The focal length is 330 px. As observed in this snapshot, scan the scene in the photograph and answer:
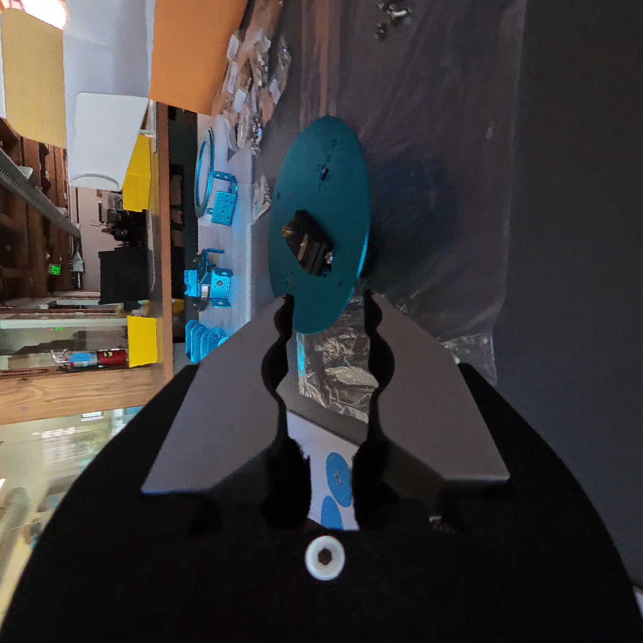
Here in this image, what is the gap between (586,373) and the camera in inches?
4.03

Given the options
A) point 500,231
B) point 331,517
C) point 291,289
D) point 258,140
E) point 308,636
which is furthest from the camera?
point 258,140

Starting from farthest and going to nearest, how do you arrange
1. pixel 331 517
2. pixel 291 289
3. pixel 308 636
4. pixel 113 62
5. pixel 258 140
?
pixel 113 62
pixel 258 140
pixel 331 517
pixel 291 289
pixel 308 636

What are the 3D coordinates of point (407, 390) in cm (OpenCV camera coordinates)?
(2.3, 1.8, 8.4)

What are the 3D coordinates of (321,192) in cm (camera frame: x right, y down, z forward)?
(0.1, -7.0, 18.2)

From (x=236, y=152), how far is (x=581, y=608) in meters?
0.454

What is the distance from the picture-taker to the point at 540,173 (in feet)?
0.375

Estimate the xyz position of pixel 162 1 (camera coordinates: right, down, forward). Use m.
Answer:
(-0.163, -0.331, 0.356)

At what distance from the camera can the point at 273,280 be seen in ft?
0.796

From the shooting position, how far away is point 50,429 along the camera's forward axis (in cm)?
380.7

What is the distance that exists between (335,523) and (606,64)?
0.272 m

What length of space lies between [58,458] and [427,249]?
4921 millimetres

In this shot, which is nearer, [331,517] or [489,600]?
[489,600]

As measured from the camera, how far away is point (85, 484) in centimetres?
6.5

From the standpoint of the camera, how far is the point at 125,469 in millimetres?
67

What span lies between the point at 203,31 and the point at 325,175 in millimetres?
356

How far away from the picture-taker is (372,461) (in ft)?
0.628

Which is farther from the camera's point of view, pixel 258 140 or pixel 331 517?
pixel 258 140

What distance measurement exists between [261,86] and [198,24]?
13.8cm

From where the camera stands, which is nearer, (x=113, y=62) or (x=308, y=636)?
(x=308, y=636)

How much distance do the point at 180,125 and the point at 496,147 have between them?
133.4 centimetres

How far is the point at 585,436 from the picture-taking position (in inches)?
4.05

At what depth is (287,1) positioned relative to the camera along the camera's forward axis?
286 mm
